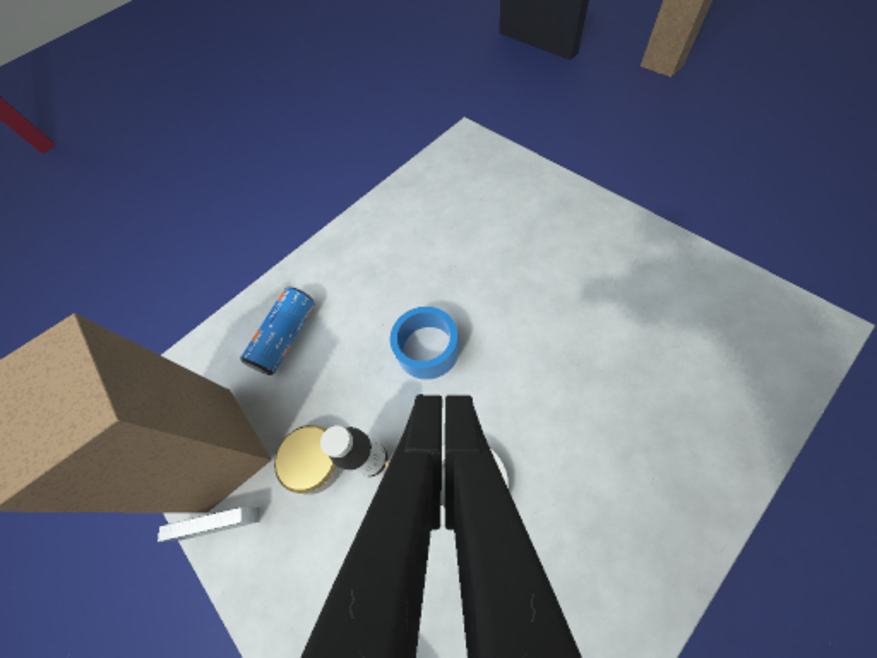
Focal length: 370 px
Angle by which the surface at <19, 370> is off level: 0°
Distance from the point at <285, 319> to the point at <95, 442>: 28.7 cm
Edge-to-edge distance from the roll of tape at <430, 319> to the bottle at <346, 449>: 10.4 cm
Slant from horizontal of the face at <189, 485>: 90°
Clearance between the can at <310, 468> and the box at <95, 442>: 2.1 cm
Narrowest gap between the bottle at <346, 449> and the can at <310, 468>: 1.3 cm
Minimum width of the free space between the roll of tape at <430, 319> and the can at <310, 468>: 13.0 cm
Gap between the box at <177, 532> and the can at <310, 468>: 4.7 cm
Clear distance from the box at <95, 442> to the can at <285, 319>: 4.4 cm
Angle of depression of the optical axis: 63°
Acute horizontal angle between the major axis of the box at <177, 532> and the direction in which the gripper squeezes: 13°
